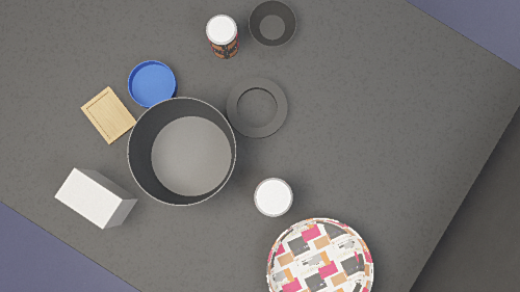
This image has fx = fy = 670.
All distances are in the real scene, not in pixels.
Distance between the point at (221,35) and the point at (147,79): 20 cm
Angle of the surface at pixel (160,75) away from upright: 90°
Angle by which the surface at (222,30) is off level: 0°
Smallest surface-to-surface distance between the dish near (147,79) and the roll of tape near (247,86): 10 cm
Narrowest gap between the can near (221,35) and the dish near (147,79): 9 cm
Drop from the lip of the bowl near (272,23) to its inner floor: 3 cm
